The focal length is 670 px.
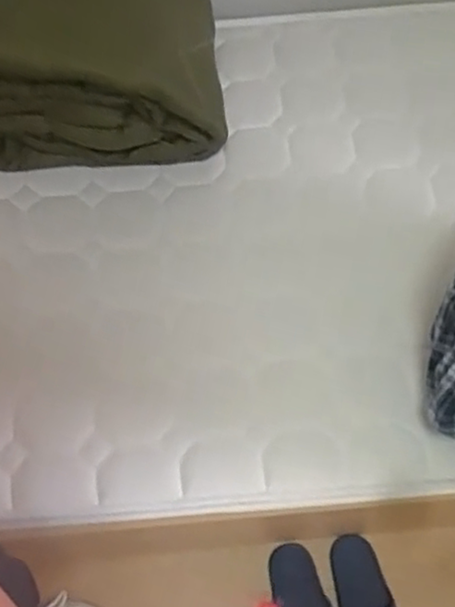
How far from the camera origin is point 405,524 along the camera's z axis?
4.572ft

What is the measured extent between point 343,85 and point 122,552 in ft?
3.674

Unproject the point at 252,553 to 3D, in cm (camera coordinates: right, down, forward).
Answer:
(5.1, 51.8, 137.3)

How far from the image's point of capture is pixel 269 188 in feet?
4.512

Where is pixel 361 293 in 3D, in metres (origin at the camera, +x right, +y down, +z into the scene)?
(0.254, -0.018, 1.287)

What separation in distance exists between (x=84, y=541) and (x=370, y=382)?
27.28 inches

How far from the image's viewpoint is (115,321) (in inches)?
48.52

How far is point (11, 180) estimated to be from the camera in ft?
4.494

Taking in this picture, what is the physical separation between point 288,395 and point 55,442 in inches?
15.84

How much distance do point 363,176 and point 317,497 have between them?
665 millimetres

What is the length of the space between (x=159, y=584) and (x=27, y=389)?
1.704ft

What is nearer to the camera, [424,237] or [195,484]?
[195,484]

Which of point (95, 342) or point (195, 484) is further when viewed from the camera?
point (95, 342)

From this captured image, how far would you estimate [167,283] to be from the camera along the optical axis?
1.280 metres

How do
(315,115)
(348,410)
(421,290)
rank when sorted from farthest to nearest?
(315,115) → (421,290) → (348,410)

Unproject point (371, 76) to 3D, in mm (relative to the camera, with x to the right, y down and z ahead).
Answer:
(320, -504, 1527)

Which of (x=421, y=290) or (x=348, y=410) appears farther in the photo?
(x=421, y=290)

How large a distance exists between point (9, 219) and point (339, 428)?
0.748 metres

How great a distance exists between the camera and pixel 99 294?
1258 mm

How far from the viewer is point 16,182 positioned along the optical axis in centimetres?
137.0

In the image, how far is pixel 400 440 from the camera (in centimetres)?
111.5

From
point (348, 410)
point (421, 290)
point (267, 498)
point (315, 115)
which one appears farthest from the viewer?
point (315, 115)

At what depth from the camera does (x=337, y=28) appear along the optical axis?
159.2 cm
